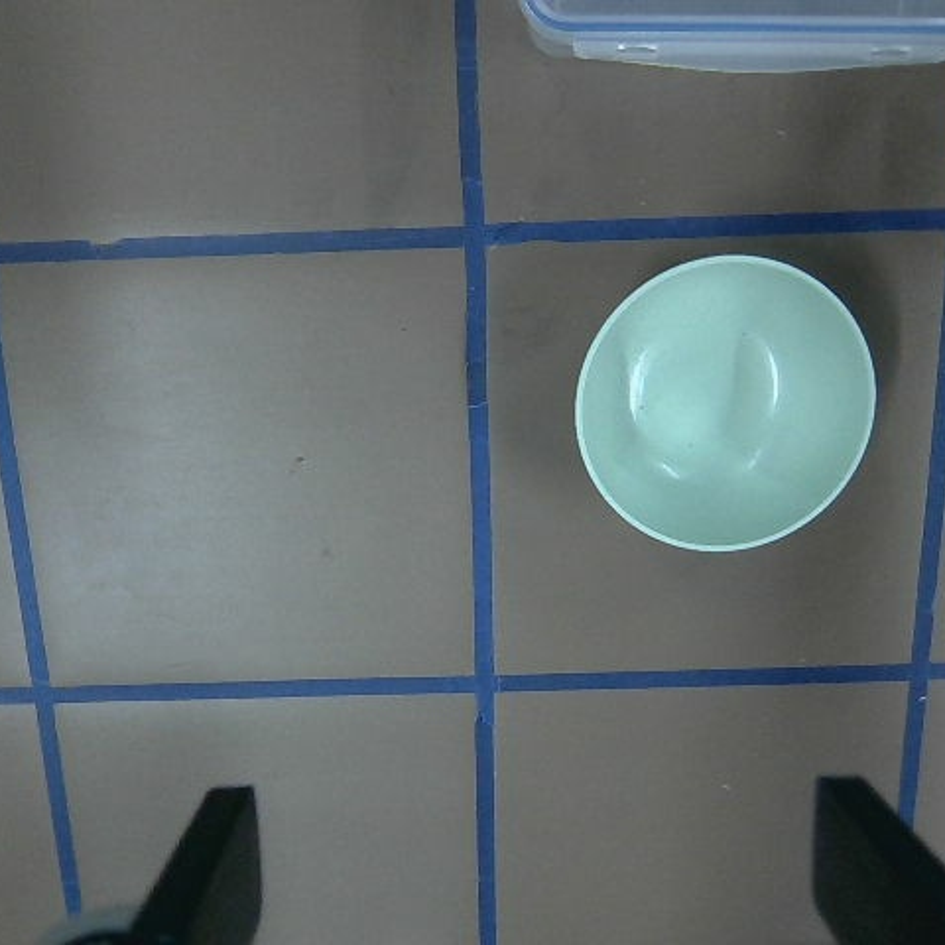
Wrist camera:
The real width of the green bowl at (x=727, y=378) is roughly 13.4 cm.
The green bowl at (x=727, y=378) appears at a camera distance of 45.9 cm.
